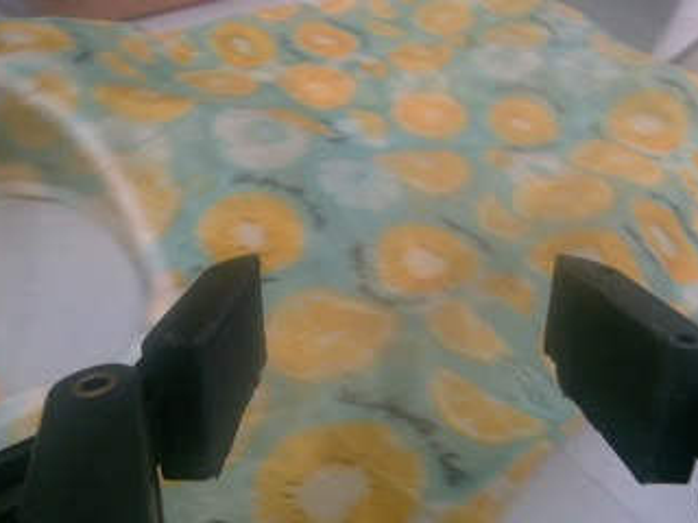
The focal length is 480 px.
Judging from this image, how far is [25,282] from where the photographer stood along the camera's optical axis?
20.3 centimetres

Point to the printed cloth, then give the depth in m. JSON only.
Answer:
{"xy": [426, 142], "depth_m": 0.272}

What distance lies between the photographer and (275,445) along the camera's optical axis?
0.158m

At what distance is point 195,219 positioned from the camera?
8.80 inches

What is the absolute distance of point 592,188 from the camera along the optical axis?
0.781ft

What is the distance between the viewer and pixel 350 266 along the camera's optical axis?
0.681ft

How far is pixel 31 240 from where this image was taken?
0.711 ft

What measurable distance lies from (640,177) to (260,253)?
0.661 ft

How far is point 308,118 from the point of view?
284 mm

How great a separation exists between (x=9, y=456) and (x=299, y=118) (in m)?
0.246

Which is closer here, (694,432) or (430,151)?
(694,432)

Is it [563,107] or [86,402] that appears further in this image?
[563,107]

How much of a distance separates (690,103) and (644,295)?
281 mm

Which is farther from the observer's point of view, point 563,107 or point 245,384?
point 563,107

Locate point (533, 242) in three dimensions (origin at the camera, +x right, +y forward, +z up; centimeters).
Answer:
(8.7, 22.0, 0.9)

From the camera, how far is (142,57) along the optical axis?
0.297 m

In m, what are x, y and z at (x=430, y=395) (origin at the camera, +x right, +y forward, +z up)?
(0.030, 0.173, -0.049)

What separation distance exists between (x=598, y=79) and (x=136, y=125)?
0.280m
